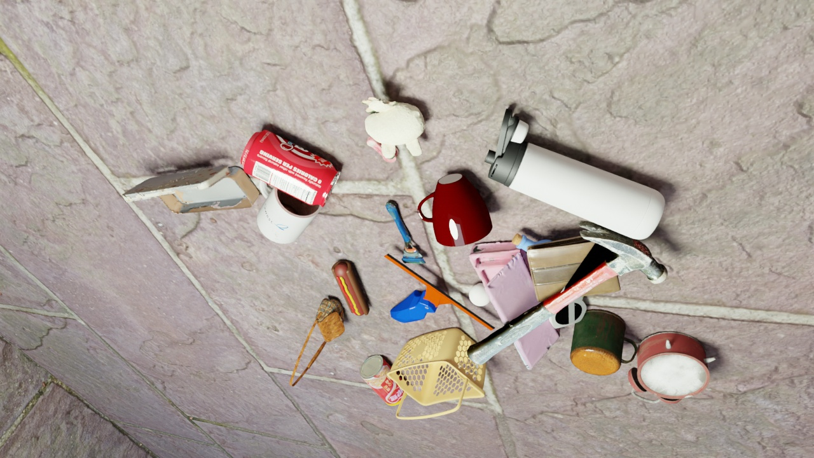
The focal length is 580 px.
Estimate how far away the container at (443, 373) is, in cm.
118.3
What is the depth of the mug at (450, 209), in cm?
86.2
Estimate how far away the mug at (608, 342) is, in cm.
98.7
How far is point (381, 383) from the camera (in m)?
1.349
